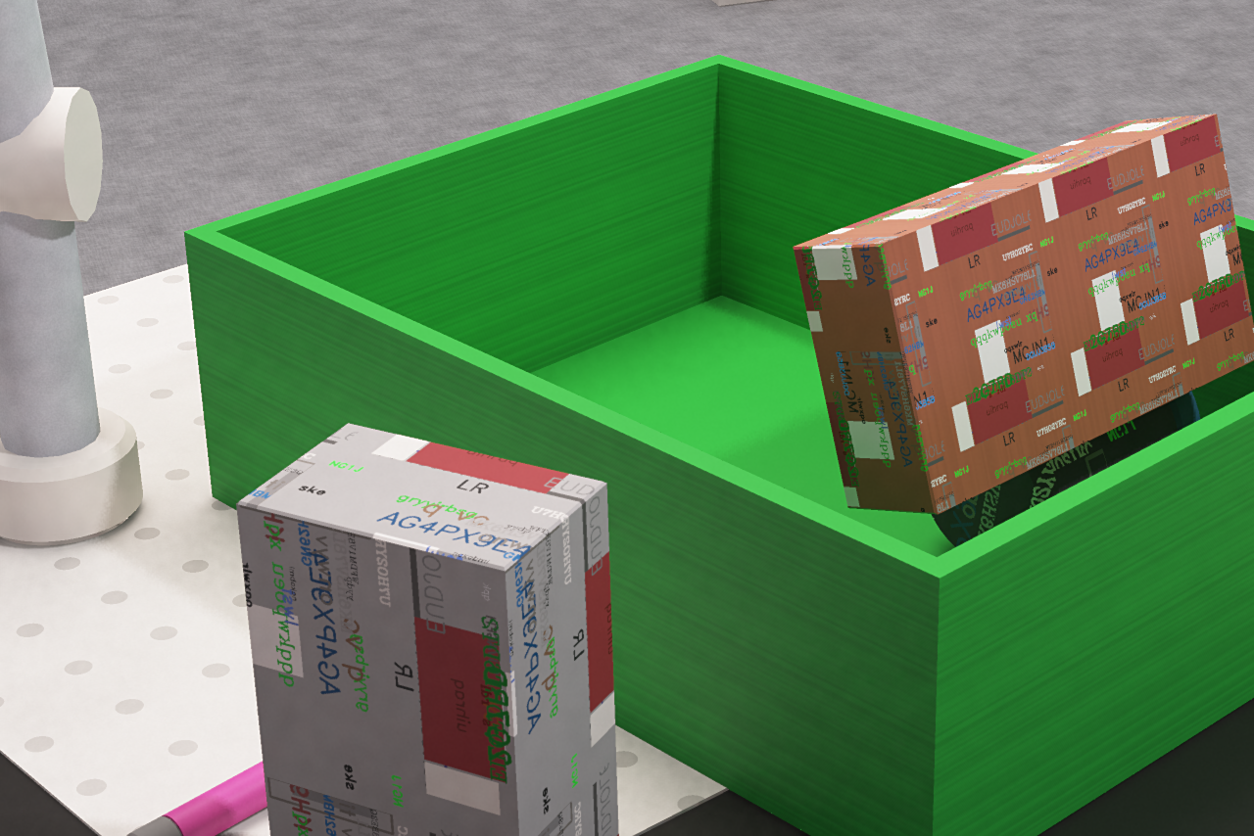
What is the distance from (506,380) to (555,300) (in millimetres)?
280

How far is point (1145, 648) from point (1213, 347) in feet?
0.520

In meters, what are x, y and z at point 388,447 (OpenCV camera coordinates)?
(-0.072, 0.009, 0.819)

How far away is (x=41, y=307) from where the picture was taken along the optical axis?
1.068 metres

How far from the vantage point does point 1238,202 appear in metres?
3.709

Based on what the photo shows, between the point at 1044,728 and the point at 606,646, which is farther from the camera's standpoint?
the point at 1044,728

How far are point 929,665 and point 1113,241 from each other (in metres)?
0.222

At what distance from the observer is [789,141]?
123.4 centimetres

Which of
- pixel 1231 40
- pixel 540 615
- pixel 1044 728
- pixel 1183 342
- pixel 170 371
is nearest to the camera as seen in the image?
pixel 540 615

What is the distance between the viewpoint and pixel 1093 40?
4.346m

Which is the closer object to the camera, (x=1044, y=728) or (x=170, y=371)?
(x=1044, y=728)

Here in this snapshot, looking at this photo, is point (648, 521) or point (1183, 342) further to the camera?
point (1183, 342)

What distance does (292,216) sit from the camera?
43.60 inches

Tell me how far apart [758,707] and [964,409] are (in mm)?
127

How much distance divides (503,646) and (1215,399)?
437mm

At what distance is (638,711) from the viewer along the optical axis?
956mm

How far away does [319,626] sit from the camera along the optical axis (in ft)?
2.606

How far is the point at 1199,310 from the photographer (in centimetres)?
101.6

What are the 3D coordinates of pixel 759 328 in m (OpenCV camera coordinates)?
(0.062, -0.042, 1.268)

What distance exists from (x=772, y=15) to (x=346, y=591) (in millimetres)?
3809

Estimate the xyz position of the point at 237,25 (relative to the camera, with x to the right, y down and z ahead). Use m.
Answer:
(-0.652, -0.657, 4.535)

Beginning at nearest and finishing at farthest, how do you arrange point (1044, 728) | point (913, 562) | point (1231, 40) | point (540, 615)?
point (540, 615) < point (913, 562) < point (1044, 728) < point (1231, 40)

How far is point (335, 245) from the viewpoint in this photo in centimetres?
112.8
